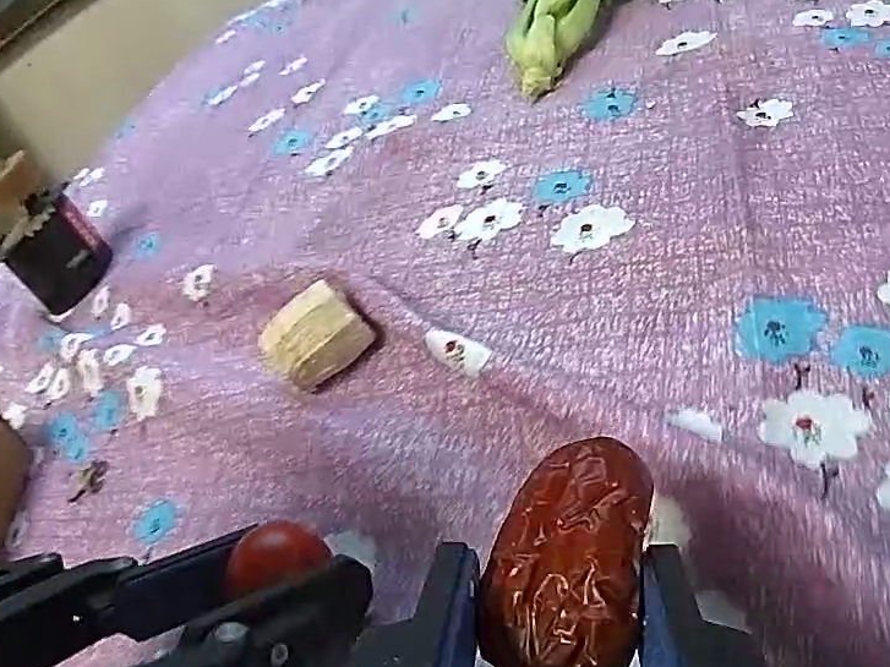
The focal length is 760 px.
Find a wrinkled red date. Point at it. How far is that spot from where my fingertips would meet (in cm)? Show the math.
Where the fingertips would meet: pixel (557, 580), depth ≈ 12.9 cm
Wrinkled red date: pixel (562, 580), depth ≈ 10.9 cm
Ahead = object depth − fingertip depth = 10.9 − 12.9 = -2.0 cm
Right of the fingertips ≈ 0.1 cm
Down from the fingertips ≈ -0.6 cm
Distance = √(ahead² + right² + down²) = √((-2.0)² + 0.1² + (-0.6)²) = 2.1 cm
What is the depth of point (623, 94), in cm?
30.2
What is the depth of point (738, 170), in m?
0.247
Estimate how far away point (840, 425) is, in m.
0.176
